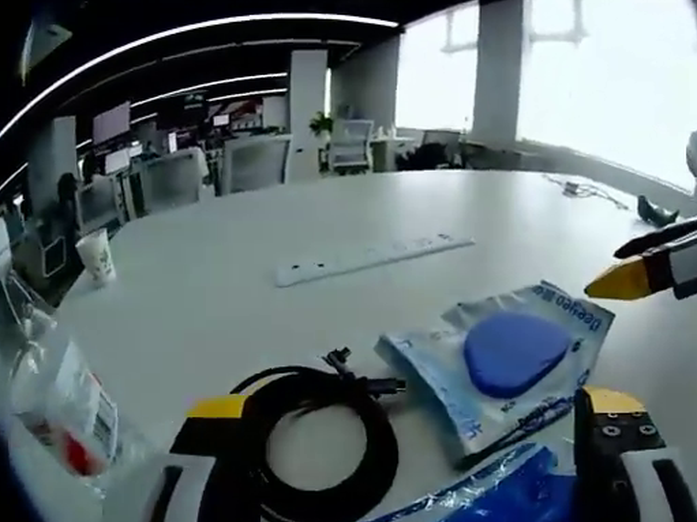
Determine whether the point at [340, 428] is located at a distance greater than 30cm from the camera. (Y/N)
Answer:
N
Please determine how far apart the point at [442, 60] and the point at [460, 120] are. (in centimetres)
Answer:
94.0
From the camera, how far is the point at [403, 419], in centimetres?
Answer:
16.7
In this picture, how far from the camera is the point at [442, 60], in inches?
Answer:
114.5
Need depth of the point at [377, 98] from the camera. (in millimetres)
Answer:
4373
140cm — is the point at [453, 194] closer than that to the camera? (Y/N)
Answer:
Y
